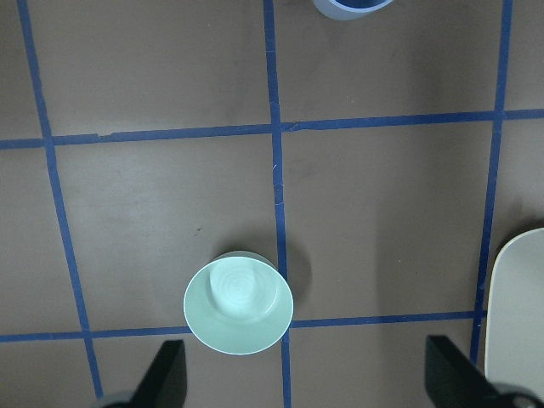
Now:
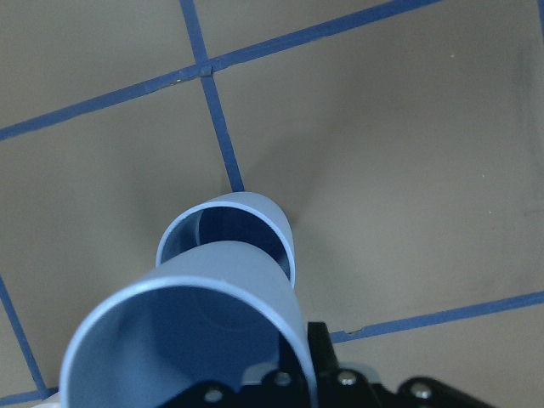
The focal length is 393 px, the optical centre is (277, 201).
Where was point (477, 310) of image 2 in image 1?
[196, 132]
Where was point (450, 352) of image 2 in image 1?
[174, 162]
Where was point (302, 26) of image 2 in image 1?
out of view
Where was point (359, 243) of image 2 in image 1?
[113, 61]
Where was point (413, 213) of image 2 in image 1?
[155, 44]
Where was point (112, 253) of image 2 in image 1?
out of view
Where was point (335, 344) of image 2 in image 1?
[88, 143]
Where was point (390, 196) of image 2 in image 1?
[139, 27]
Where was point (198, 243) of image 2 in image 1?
out of view
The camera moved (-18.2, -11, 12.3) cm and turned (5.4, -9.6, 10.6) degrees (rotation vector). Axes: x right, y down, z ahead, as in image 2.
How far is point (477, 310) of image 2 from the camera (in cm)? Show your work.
Same point in image 1: (196, 132)
Lens distortion: small
With the camera's turn undone = (196, 132) rotated by (-5.4, 9.6, -10.6) degrees = (256, 180)
Shift in x = 256 - 477 = -221 px
Pixels from centre = 256 - 277 = -21 px
Depth = (focal length × move right - pixels from centre × move ahead) / shift = (393 × (-18.2) - (-21) × 12.3) / (-221) = (-7152.6 - (-258.3)) / (-221) = -6894.3 / (-221) = 31.2 cm
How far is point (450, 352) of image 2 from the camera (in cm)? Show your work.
Same point in image 1: (174, 162)
Lens distortion: small
With the camera's turn undone = (174, 162) rotated by (-5.4, 9.6, -10.6) degrees = (240, 213)
Shift in x = 240 - 450 = -210 px
Pixels from centre = 240 - 277 = -37 px
Depth = (focal length × move right - pixels from centre × move ahead) / shift = (393 × (-18.2) - (-37) × 12.3) / (-210) = (-7152.6 - (-455.1)) / (-210) = -6697.5 / (-210) = 31.9 cm
